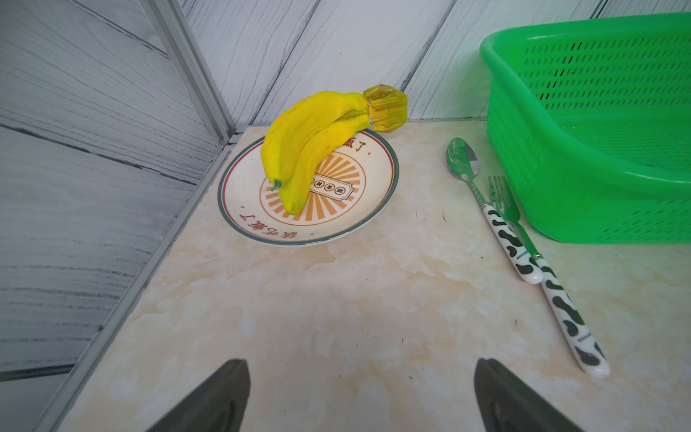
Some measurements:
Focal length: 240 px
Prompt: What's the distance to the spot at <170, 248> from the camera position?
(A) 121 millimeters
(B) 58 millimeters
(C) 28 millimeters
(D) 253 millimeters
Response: D

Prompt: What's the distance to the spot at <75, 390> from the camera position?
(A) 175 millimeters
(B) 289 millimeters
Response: A

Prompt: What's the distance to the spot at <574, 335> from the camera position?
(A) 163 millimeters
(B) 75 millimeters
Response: A

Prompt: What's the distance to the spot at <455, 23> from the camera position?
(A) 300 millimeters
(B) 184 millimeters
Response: A

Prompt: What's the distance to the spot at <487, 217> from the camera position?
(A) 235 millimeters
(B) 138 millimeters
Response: A

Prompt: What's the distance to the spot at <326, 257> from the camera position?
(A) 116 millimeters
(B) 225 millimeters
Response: B

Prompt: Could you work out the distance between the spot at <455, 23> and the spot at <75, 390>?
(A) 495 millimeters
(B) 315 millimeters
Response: A

